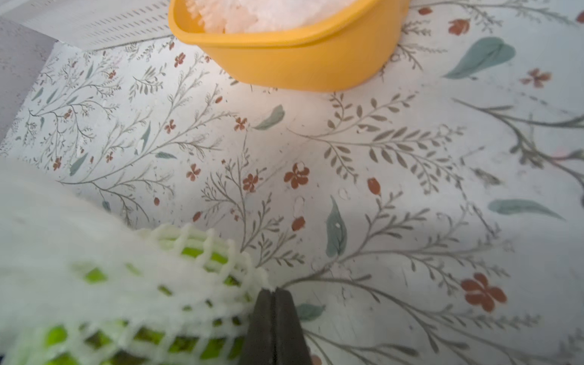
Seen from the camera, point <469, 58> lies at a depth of 149 mm.
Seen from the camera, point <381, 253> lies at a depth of 140 mm.
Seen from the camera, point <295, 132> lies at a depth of 181 mm.
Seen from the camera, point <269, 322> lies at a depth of 79 mm.
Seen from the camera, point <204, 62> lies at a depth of 246 mm.
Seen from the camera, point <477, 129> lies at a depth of 138 mm.
